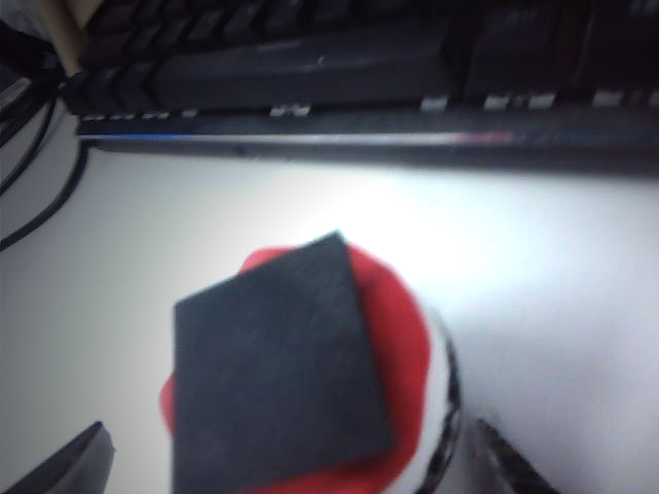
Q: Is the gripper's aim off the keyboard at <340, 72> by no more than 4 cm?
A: No
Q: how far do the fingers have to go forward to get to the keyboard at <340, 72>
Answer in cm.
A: About 7.2 cm
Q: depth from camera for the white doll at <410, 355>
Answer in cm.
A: About 7.2 cm
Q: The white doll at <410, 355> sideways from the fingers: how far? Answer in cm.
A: 2.1 cm to the right
